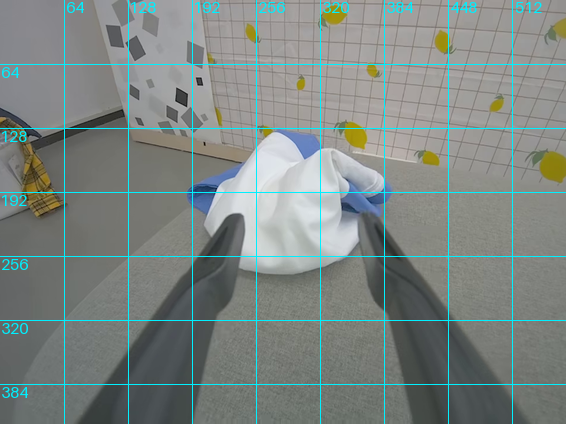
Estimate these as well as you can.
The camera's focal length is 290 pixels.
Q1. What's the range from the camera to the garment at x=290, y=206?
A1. Somewhere near 243 millimetres.

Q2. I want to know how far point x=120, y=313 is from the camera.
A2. It's 267 millimetres away.

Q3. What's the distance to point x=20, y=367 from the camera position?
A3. Roughly 600 millimetres.

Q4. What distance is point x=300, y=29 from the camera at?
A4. It's 858 millimetres away.

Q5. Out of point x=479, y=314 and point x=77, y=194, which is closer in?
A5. Point x=479, y=314 is the nearer one.

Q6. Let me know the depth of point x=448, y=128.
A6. It's about 846 millimetres away.

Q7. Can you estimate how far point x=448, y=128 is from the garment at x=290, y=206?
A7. Straight line: 821 millimetres.

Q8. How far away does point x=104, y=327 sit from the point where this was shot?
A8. 259 millimetres from the camera.

